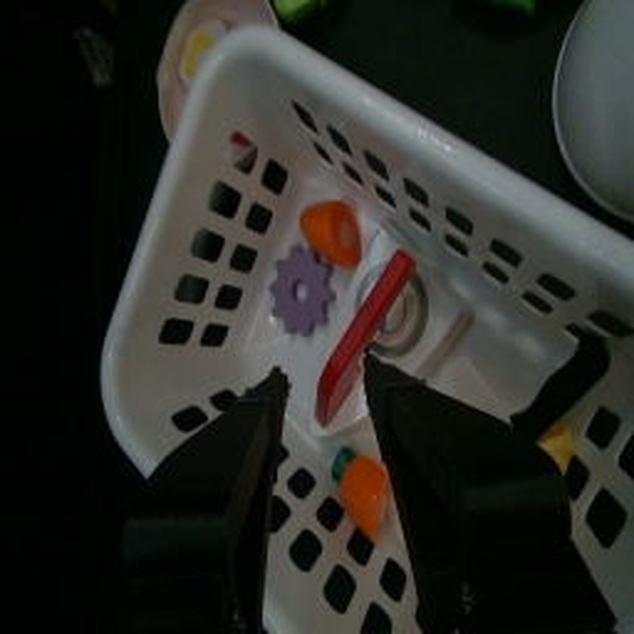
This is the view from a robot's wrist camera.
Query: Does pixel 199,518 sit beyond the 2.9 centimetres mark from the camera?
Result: Yes.
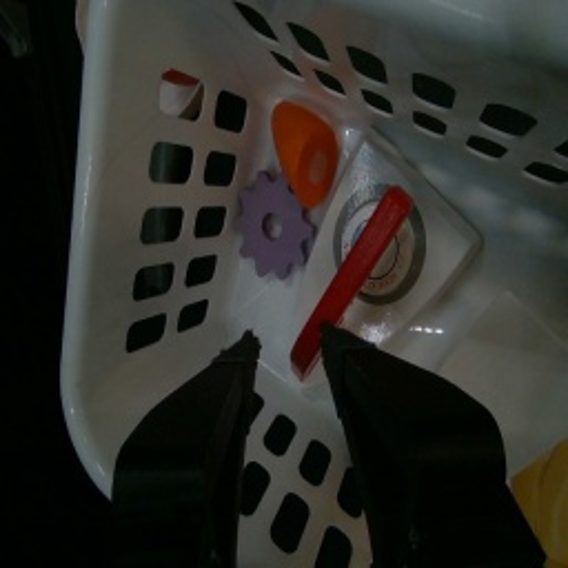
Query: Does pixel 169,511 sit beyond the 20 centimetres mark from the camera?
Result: No.
